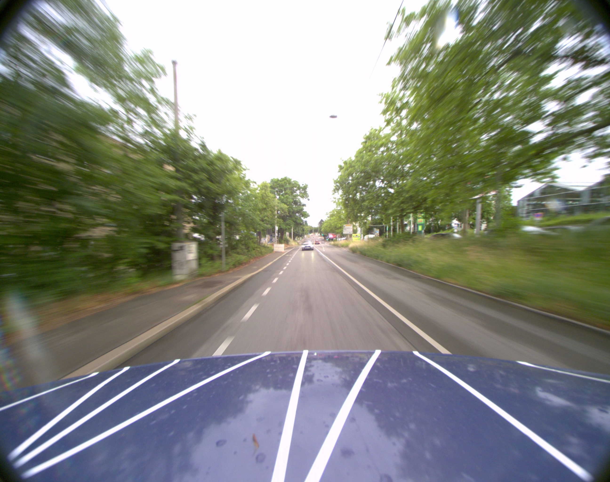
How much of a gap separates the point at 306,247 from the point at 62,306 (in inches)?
1103

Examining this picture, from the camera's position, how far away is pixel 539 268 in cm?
686

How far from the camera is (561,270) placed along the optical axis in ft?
20.2

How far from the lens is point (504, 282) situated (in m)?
6.60

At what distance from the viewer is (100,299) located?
5235 millimetres

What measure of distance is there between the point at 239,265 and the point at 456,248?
12.2m

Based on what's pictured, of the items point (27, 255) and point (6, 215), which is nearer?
point (6, 215)

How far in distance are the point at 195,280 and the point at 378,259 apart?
12.4 meters

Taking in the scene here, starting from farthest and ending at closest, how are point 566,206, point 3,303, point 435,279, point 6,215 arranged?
1. point 566,206
2. point 435,279
3. point 6,215
4. point 3,303

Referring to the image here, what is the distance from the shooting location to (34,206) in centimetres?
481

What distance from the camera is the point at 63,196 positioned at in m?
4.41

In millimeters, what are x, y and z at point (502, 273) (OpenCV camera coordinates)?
(6183, 945, 6756)

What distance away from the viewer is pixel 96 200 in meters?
4.90

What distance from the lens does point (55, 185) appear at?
14.7 ft

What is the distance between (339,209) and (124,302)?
47.2 m

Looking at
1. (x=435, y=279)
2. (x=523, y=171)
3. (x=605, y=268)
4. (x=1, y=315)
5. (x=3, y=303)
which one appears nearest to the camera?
(x=1, y=315)

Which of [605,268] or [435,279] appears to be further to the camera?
[435,279]

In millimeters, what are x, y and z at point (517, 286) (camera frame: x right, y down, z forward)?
(6149, 1251, 6225)

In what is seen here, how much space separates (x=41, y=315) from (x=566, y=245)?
13.3 metres

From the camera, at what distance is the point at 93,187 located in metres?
5.19

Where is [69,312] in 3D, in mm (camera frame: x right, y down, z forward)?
(-4770, 1390, 4311)

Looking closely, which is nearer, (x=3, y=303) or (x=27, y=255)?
(x=3, y=303)

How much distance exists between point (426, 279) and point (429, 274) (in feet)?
1.78
